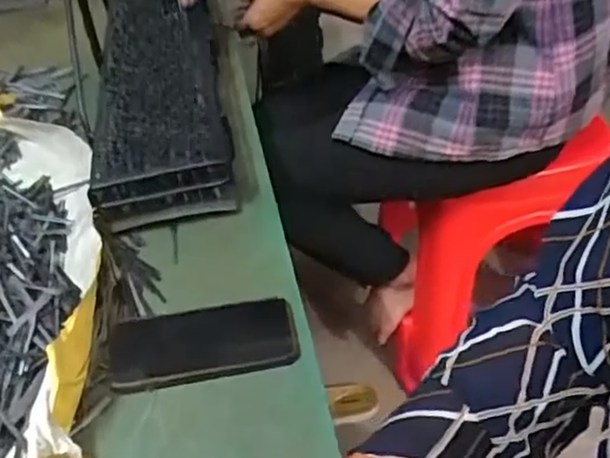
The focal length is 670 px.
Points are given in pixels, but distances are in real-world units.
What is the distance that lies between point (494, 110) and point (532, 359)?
534 mm

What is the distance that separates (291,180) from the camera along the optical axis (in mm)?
1004

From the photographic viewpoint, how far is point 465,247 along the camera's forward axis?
109.4 centimetres

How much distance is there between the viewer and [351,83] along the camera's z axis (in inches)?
40.27

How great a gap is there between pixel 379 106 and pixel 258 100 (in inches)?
7.08

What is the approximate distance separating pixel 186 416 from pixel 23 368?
155 mm

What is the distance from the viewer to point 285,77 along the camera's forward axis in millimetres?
998

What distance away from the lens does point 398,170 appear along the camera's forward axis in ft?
3.22

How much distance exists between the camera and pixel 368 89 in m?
0.95

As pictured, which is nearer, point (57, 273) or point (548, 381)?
point (548, 381)

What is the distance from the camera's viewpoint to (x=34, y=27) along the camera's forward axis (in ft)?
4.27

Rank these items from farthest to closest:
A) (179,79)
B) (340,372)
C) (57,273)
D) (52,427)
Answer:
1. (340,372)
2. (179,79)
3. (57,273)
4. (52,427)

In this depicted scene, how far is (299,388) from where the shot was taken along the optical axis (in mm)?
580

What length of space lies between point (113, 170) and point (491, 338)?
0.46 meters

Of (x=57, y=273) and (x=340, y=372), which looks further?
(x=340, y=372)

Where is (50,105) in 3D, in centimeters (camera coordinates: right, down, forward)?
(-37.7, -18.3, 98.8)

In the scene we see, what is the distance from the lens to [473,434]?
36.3 cm

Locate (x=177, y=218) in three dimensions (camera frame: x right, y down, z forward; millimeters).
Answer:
(-143, -12, 746)

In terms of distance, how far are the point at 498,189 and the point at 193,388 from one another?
0.62 meters

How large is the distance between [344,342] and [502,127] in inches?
25.16

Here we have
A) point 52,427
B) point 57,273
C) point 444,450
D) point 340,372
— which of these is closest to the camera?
point 444,450

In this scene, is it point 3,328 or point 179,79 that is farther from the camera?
point 179,79

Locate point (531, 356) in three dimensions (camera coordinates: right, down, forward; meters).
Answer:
(0.130, 0.073, 0.385)
